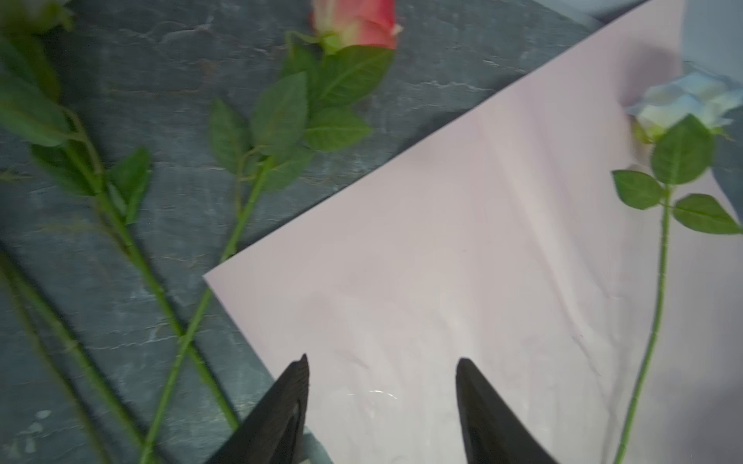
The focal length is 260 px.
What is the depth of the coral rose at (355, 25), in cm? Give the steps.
Real size ~ 6.2 cm
Edge pixels: (313, 25), (399, 25)
Apparent size = 399 - 313 = 86 px
Distance from the camera = focal length * real size / apparent size = 260 * 6.2 / 86 = 18.7 cm
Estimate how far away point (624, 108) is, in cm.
28.4
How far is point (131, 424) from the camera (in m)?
0.190
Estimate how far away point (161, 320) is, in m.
0.193
